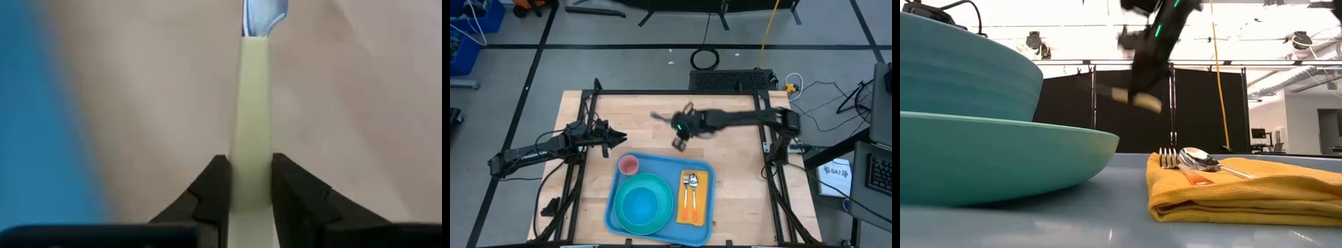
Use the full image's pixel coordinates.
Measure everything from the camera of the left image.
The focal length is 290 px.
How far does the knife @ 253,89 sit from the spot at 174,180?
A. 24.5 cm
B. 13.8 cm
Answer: B. 13.8 cm
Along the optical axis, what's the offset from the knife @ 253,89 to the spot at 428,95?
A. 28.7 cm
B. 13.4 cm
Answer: B. 13.4 cm
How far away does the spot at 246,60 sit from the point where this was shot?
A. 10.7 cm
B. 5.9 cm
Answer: A. 10.7 cm
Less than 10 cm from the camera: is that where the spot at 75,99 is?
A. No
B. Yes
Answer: A. No
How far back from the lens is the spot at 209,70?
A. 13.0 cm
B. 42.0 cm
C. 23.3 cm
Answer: C. 23.3 cm
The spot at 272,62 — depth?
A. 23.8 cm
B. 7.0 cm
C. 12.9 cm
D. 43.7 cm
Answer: A. 23.8 cm
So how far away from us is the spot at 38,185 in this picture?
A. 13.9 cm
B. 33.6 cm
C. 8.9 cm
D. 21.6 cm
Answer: D. 21.6 cm
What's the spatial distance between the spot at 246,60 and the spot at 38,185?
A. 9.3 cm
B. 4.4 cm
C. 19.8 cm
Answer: C. 19.8 cm
